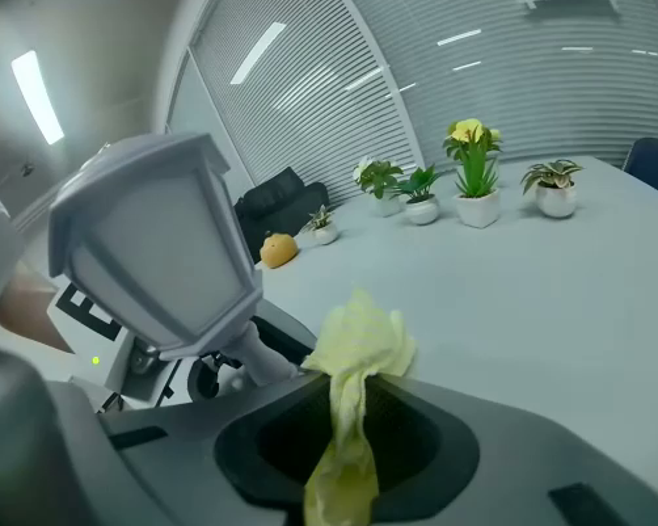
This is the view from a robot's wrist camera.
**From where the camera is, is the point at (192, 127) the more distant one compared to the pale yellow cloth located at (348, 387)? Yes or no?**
yes

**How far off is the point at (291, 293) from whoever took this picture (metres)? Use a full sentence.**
The point at (291, 293) appears at a camera distance of 0.336 m.

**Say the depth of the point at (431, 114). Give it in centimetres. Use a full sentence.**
The point at (431, 114) has a depth from the camera of 56.0 cm.

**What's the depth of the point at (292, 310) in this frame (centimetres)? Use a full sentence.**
Relative to the camera, the point at (292, 310) sits at a depth of 28.4 cm.

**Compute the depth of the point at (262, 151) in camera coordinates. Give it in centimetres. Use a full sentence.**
From the lens, the point at (262, 151) is about 114.5 cm away.

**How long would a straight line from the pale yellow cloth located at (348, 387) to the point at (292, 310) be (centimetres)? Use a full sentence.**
Going straight from the pale yellow cloth located at (348, 387) to the point at (292, 310) covers 20.0 cm.

